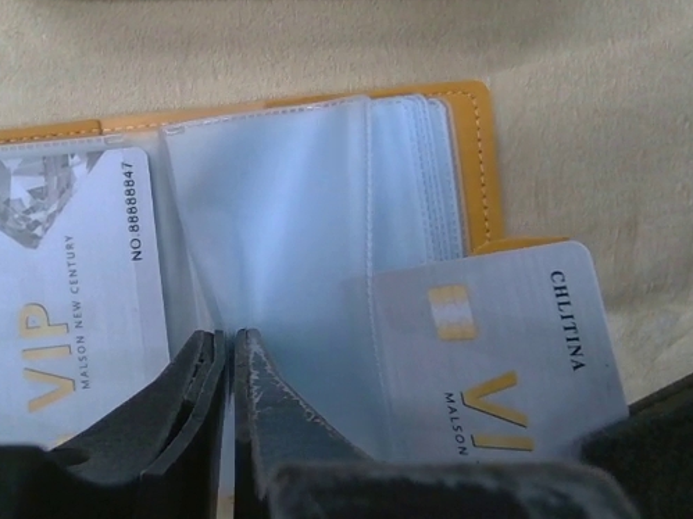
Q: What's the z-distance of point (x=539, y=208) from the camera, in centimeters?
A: 17.0
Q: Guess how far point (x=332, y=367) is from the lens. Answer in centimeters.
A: 15.0
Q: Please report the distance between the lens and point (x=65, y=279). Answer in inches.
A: 5.5
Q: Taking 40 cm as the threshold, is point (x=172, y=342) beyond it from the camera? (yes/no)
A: no
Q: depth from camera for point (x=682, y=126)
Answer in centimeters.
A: 17.6
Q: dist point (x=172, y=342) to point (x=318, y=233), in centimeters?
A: 4.5
